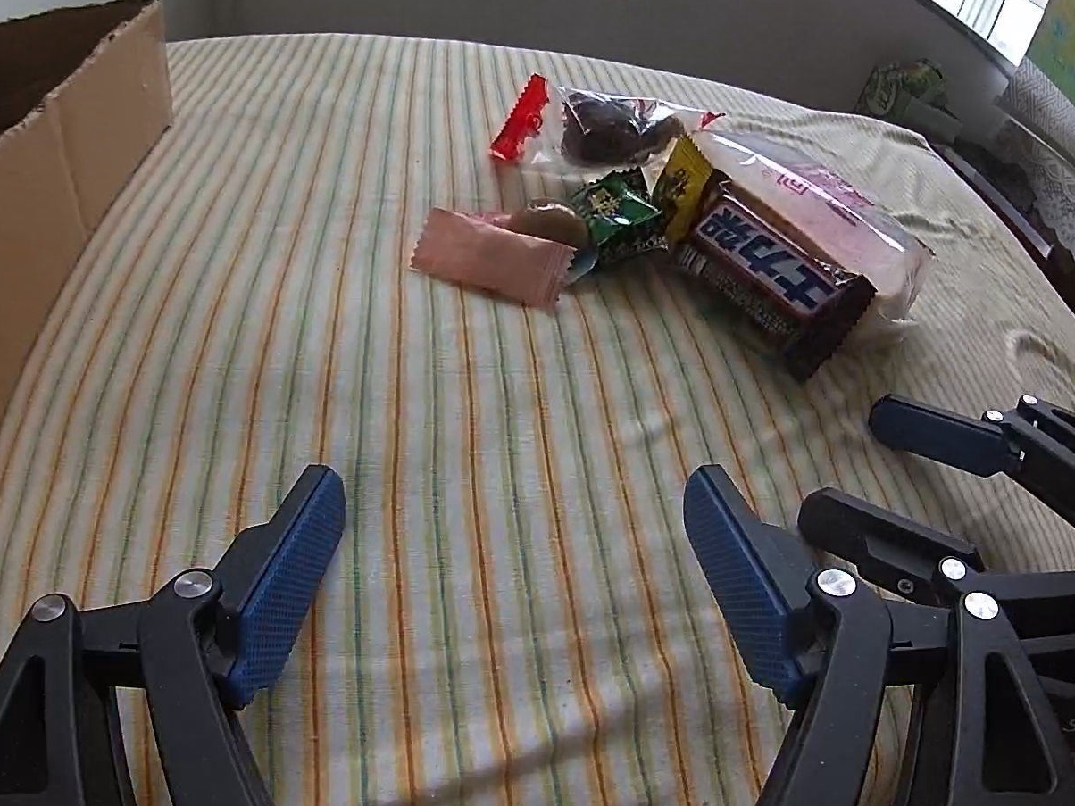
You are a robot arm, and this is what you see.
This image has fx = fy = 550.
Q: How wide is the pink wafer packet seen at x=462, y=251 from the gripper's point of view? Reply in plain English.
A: The span of the pink wafer packet seen at x=462, y=251 from edge to edge is 0.020 m.
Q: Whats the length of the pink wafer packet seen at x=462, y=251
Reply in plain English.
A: The object referred to as the pink wafer packet seen at x=462, y=251 is roughly 0.048 m long.
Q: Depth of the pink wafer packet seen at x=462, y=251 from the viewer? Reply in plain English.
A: Measured from the camera, the pink wafer packet seen at x=462, y=251 is 0.170 m away.
